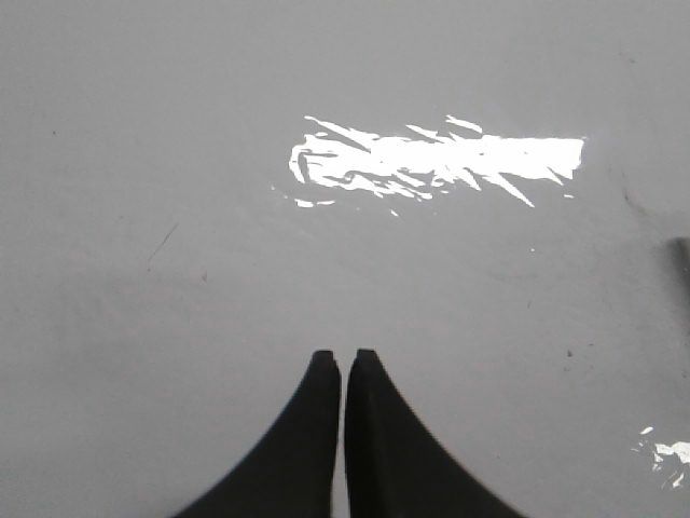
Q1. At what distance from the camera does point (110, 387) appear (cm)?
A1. 19.2 centimetres

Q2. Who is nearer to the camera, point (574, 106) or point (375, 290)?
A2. point (375, 290)

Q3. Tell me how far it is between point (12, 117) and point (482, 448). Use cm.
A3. 22.6 centimetres

